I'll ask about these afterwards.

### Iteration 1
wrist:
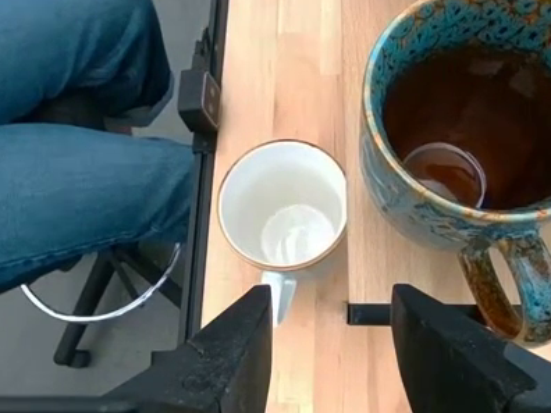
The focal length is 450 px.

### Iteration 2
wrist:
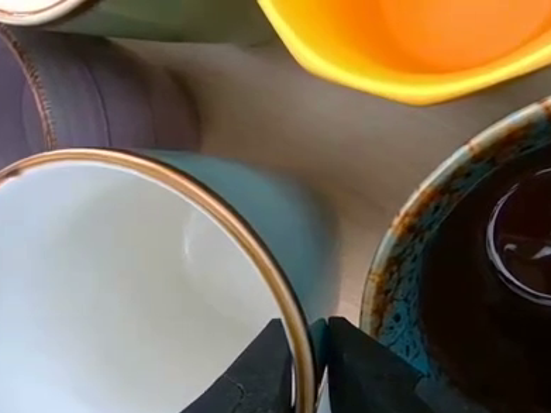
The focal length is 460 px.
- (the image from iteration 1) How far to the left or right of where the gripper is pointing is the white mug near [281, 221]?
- I'd say 2.0 centimeters to the left.
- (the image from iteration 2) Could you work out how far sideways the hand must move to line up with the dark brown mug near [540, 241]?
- Estimate: 9.3 centimeters to the right.
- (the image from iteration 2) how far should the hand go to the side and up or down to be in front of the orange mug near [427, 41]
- Move 5.1 centimeters to the right and 7.2 centimeters up to align with the orange mug near [427, 41].
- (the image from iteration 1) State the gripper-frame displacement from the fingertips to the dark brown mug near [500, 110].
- Shift 9.2 centimeters to the right, 3.0 centimeters up and 13.4 centimeters forward.
